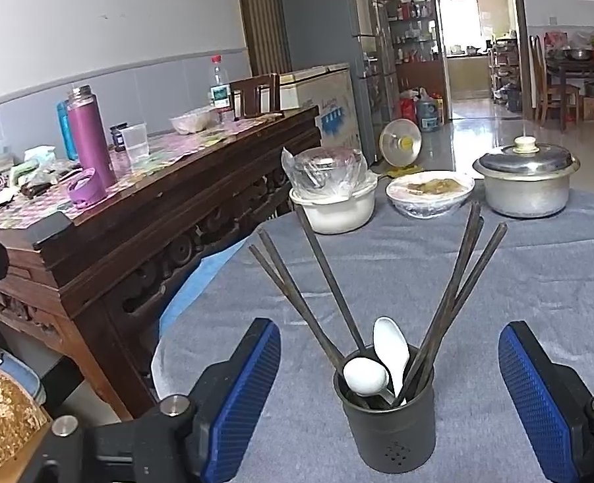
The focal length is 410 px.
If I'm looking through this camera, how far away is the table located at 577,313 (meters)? 0.420
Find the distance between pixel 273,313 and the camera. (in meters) 0.598
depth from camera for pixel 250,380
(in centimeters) 10.1
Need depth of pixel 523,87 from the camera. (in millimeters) 3983
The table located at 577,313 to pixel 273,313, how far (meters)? 0.425
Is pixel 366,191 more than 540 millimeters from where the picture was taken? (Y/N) Y
